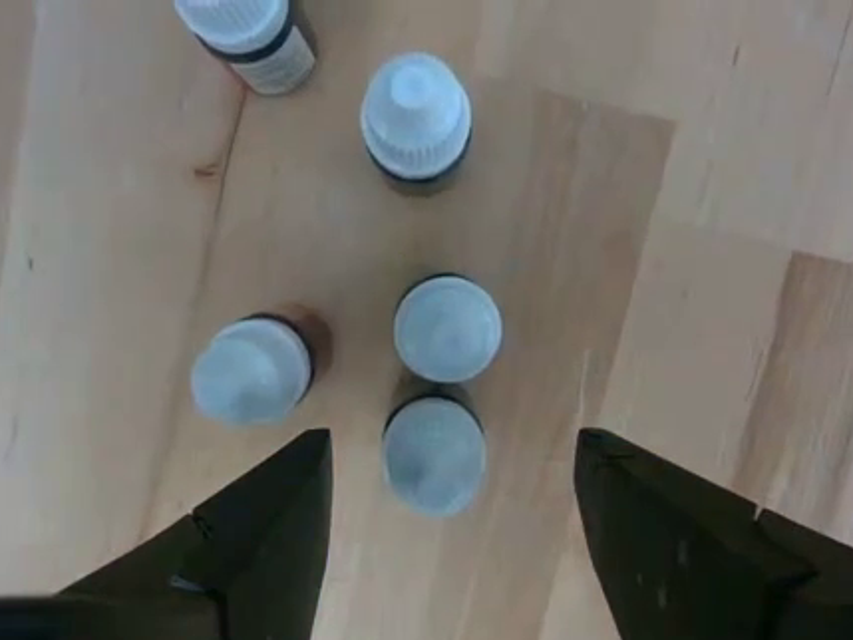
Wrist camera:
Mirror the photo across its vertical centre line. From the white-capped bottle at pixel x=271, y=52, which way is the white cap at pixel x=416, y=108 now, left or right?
left
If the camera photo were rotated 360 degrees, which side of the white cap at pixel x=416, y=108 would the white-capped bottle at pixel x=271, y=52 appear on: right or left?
left
